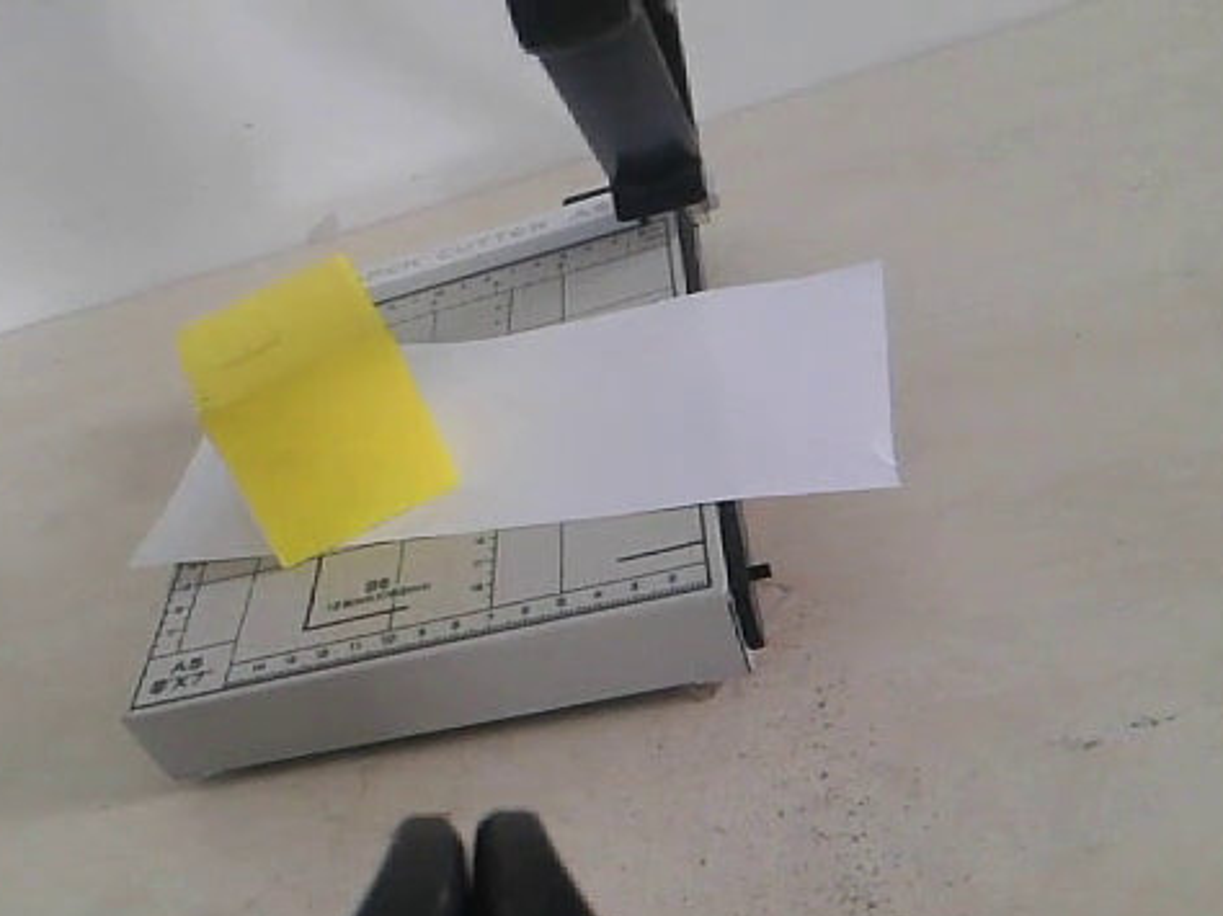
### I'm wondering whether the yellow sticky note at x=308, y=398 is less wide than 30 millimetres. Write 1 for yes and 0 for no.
0

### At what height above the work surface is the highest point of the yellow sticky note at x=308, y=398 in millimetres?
roughly 99 millimetres

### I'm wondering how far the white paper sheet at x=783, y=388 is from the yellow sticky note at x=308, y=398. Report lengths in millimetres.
roughly 137 millimetres

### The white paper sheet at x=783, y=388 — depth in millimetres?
roughly 369 millimetres

